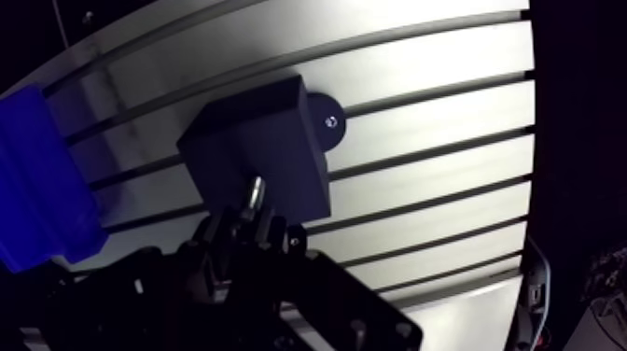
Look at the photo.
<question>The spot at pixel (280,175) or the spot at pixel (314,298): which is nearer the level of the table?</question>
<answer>the spot at pixel (280,175)</answer>
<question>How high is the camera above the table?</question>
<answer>24.9 centimetres</answer>
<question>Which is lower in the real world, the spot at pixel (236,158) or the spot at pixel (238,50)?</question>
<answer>the spot at pixel (238,50)</answer>
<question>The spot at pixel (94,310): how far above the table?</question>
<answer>18.8 centimetres</answer>
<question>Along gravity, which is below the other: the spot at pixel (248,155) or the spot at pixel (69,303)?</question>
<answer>the spot at pixel (248,155)</answer>
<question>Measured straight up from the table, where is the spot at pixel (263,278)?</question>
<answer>17.1 centimetres</answer>
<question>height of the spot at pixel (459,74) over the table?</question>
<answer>0.0 centimetres</answer>
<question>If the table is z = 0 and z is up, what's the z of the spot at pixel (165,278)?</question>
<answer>17.5 centimetres</answer>
